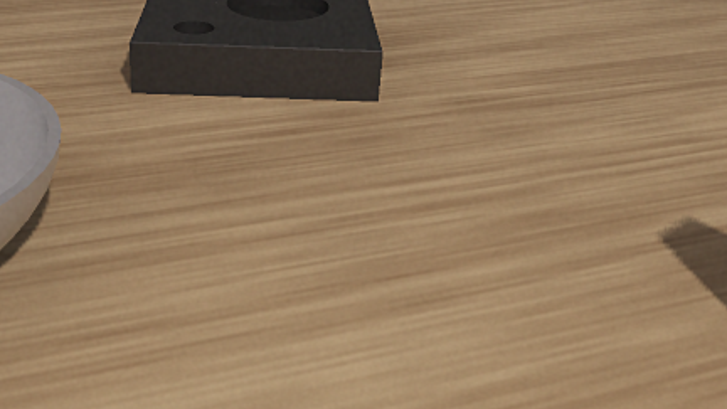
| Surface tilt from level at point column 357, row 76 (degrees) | 90 degrees |
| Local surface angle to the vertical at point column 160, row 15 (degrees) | 90 degrees |
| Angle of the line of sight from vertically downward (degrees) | 61 degrees |
